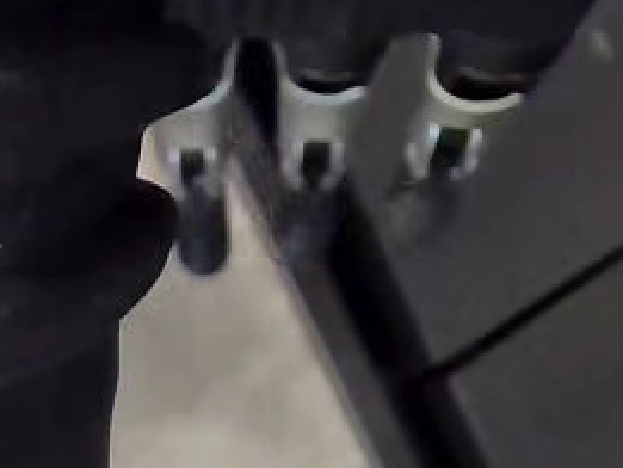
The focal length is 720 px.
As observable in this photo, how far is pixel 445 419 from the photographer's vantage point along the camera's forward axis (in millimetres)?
242

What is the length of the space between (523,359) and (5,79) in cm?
25.5

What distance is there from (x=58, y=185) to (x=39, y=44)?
0.01m

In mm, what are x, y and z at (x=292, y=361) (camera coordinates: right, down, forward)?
(-6, 38, 213)

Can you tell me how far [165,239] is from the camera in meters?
0.07

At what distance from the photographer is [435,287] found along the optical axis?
259 mm

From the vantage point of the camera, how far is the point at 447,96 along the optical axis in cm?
12.2

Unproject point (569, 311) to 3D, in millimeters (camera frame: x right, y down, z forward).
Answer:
(103, 32, 299)

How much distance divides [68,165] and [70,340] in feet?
0.05

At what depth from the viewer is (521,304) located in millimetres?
284

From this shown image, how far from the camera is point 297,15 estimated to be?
0.07 meters

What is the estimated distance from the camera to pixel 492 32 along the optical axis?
0.08 m

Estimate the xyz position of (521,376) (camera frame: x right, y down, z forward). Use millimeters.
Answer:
(78, 53, 271)

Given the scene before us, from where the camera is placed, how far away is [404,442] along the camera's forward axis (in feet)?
0.75

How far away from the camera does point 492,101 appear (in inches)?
4.84

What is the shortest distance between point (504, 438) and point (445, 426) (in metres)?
0.03
